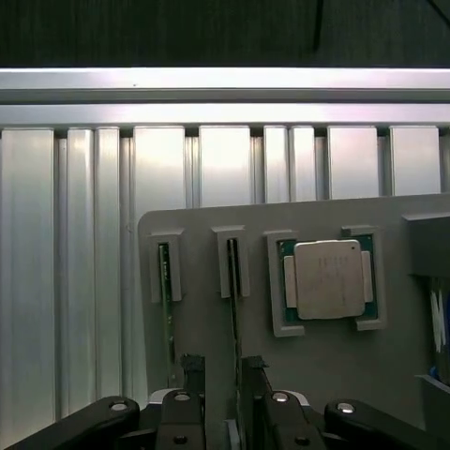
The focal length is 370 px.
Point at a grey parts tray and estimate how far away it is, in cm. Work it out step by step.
Location: (367, 360)
Edges: (144, 325), (429, 309)
Size in pixels = √((429 − 144)² + (325 − 309)²) = 285 px
Real size ≈ 17.0 cm
Distance = focal length × real size ÷ size in pixels = 370 × 17.0 ÷ 285 = 22.1 cm
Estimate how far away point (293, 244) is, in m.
0.205
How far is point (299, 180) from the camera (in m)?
0.227
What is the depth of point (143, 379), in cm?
21.8
